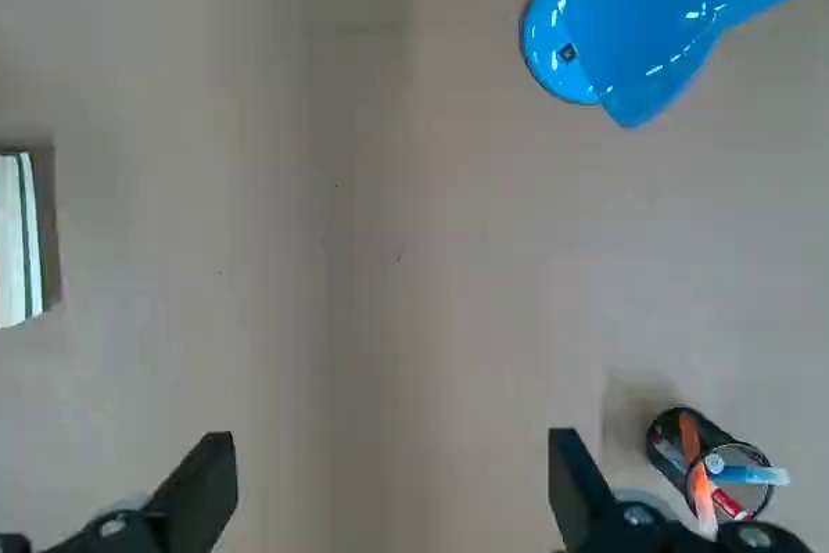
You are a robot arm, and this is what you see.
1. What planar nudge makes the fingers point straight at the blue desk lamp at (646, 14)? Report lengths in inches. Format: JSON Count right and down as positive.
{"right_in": 4.5, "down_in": -6.0}
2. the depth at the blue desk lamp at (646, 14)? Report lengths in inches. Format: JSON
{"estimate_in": 10.1}
